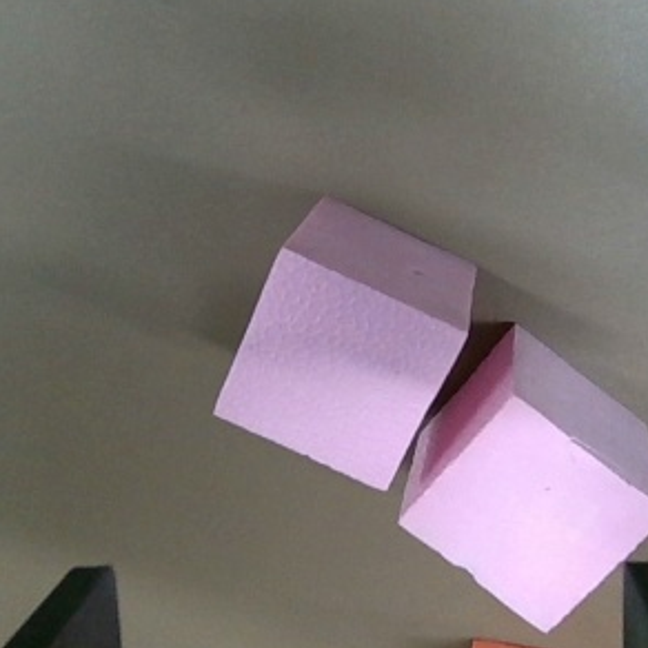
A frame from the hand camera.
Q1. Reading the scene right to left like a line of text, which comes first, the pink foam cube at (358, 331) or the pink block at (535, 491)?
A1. The pink block

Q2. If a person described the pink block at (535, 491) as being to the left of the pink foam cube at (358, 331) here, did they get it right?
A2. No

